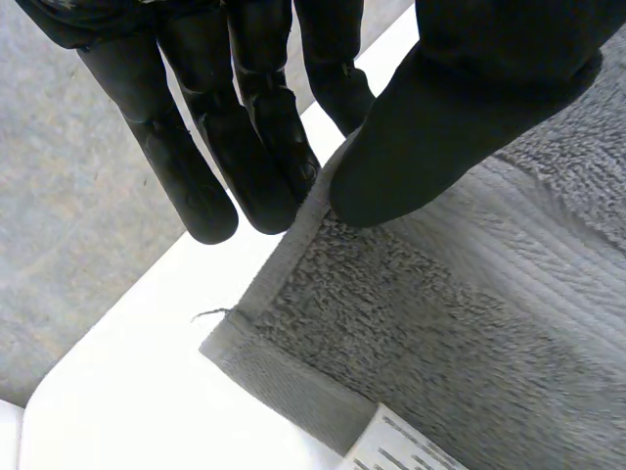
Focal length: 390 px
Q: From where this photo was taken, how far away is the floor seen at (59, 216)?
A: approx. 529 millimetres
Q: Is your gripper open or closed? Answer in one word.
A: Closed
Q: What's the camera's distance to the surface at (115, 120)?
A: approx. 539 millimetres
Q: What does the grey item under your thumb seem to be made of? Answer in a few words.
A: Soft, looped terry fabric
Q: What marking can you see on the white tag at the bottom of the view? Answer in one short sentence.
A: The tag has dark lines of print on it.
